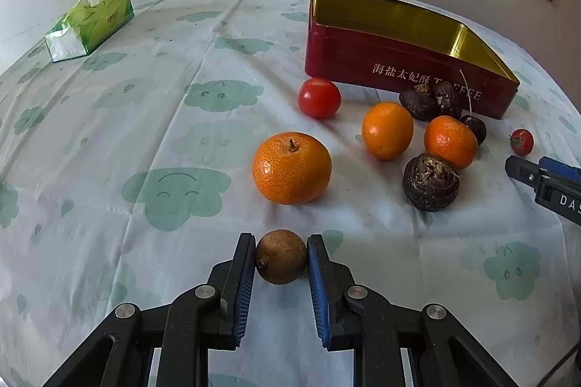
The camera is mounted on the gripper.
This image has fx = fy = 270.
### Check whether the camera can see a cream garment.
no

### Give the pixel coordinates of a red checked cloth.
not in this picture

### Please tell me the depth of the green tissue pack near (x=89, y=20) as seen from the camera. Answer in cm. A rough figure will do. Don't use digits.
twenty-five centimetres

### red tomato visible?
yes

